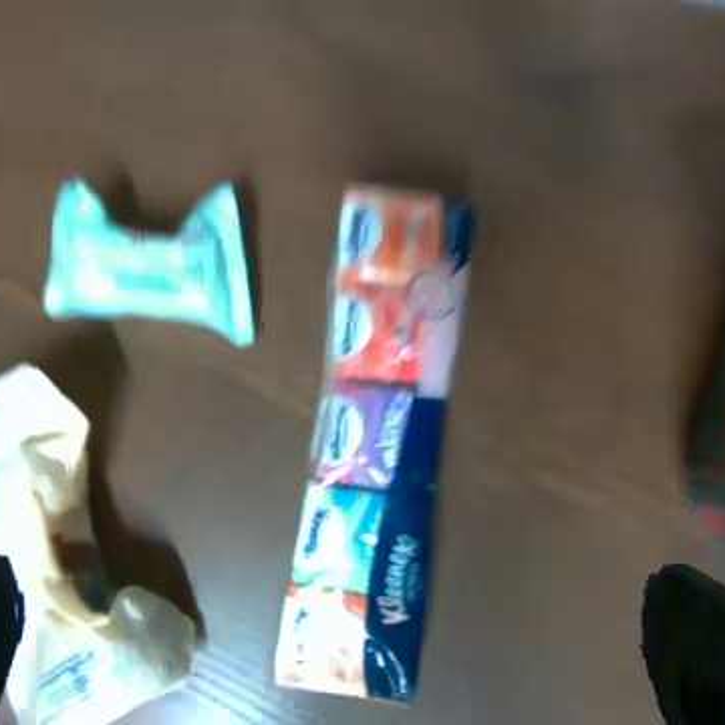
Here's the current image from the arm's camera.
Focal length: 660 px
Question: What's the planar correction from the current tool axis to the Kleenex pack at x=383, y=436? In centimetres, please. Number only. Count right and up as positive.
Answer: (+2.8, -11.0)

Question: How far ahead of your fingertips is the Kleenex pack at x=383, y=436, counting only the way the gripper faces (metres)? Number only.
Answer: 0.216

